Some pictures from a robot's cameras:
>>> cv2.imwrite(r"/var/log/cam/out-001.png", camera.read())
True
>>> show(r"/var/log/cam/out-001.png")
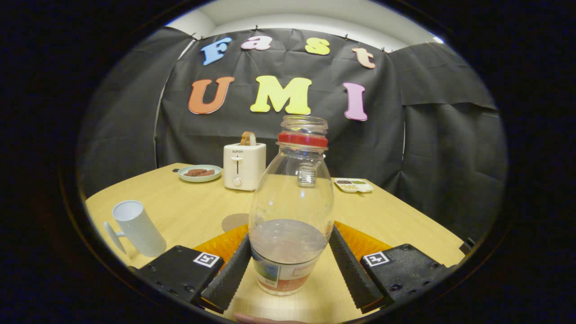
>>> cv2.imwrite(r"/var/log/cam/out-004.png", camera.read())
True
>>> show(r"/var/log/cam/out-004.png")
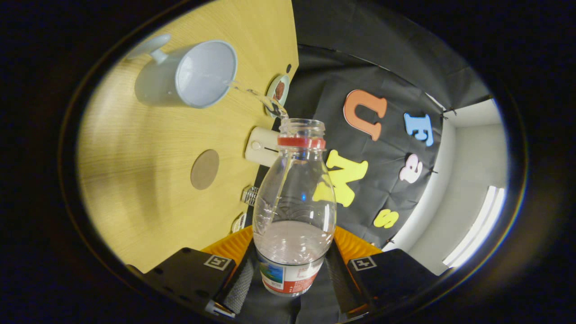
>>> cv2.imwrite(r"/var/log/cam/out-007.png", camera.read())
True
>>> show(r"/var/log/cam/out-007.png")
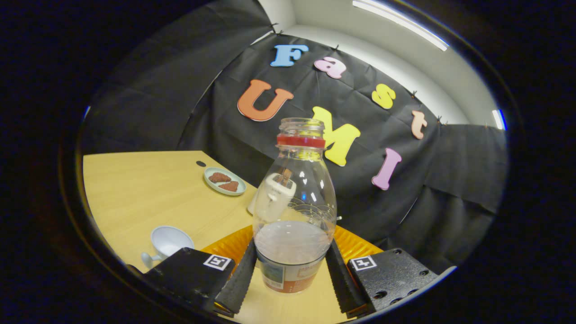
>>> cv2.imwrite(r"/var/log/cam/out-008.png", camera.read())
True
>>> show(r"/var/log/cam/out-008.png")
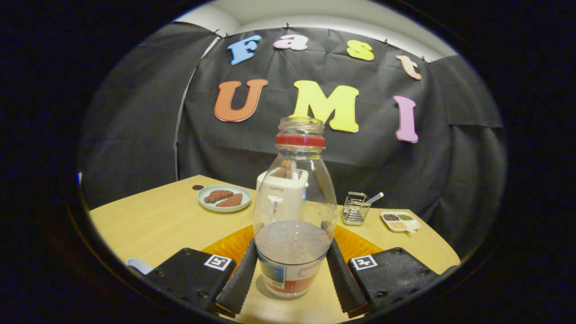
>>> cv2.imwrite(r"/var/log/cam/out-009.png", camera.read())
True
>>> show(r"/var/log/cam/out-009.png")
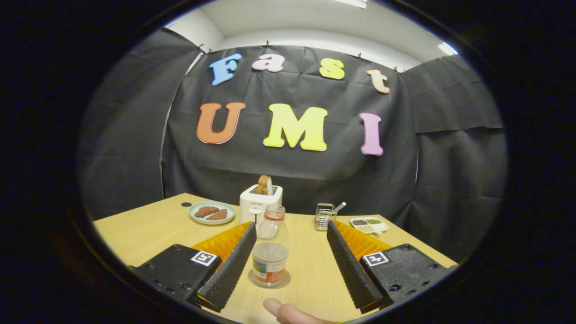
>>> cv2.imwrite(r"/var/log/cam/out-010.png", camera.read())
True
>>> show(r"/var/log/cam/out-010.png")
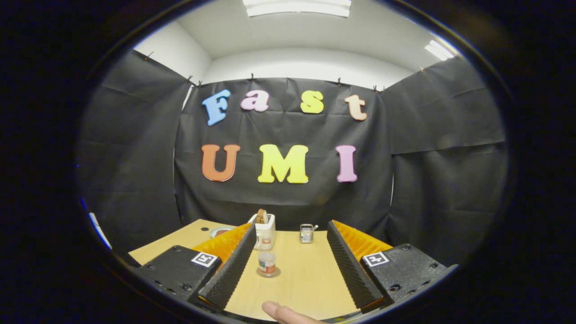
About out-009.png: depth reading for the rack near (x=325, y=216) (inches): 20.4
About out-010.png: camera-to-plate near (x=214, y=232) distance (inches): 28.3
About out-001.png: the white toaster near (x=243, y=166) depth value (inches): 18.1
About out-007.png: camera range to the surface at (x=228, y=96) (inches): 32.9
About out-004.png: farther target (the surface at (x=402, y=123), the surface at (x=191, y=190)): surface at (x=402, y=123)
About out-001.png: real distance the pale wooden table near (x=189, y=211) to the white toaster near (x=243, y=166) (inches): 9.3
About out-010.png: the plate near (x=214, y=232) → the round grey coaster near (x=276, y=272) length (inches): 19.3
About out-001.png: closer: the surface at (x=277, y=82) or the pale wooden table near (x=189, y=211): pale wooden table near (x=189, y=211)
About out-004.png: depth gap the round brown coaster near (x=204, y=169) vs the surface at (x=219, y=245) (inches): 8.9
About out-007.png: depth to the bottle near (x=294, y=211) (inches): 3.4
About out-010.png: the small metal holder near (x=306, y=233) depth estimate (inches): 28.3
